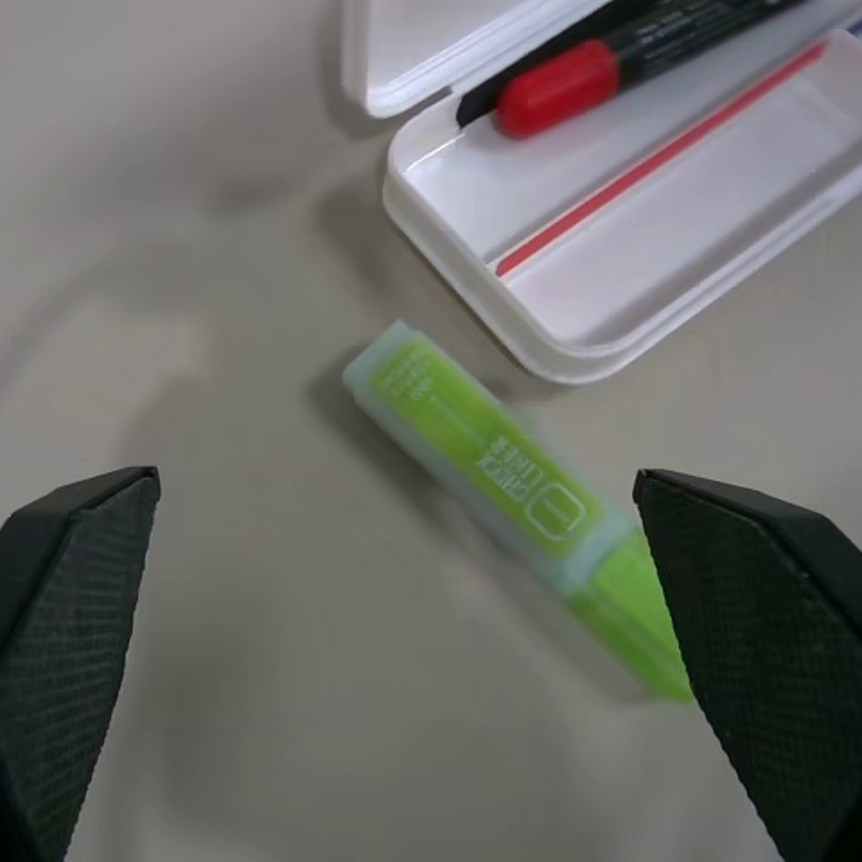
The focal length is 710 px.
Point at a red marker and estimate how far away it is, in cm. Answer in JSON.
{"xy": [636, 52], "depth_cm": 20.0}
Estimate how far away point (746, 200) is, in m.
0.20
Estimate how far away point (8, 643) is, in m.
0.06
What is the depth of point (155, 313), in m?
0.20
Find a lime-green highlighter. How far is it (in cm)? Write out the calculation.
Position in the image: (580, 546)
Endpoints: (505, 547), (575, 474)
Size in pixels = √((575 − 505)² + (547 − 474)²) = 101 px
Physical size ≈ 2.3 cm
Depth = focal length × physical size ÷ size in pixels = 710 × 2.3 ÷ 101 = 16.2 cm
